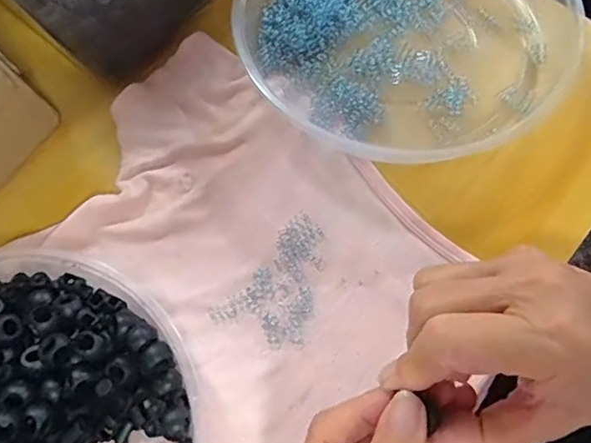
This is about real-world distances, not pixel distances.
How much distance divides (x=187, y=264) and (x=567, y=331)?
0.747 ft

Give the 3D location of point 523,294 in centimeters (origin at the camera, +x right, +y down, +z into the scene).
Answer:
(8.7, 2.8, 20.0)

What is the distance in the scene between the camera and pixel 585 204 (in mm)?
338

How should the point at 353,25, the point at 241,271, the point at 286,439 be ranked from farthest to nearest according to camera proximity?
the point at 353,25, the point at 241,271, the point at 286,439

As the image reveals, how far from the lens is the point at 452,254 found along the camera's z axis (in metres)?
0.327

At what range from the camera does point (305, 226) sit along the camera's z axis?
0.345m

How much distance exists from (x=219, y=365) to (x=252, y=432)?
42 millimetres

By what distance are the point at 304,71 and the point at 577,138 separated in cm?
19.5

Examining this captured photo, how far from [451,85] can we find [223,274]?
202mm

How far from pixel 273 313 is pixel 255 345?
0.071 ft

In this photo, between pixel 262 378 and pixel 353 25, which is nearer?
pixel 262 378

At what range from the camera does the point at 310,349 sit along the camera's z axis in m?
0.319

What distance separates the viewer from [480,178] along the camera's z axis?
34.2cm

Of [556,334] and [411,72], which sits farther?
[411,72]

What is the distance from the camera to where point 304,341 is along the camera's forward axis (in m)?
0.321

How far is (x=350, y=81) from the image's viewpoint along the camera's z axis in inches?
14.59

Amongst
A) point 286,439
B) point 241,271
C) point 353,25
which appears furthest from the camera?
point 353,25

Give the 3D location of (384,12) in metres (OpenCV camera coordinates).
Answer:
(0.068, -0.159, 0.394)

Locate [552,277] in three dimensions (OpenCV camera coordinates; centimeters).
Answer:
(9.9, 2.1, 20.2)

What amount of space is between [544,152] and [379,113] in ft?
0.375

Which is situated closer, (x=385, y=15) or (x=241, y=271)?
(x=241, y=271)

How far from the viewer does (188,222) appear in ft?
1.167

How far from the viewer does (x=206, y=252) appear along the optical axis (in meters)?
0.347
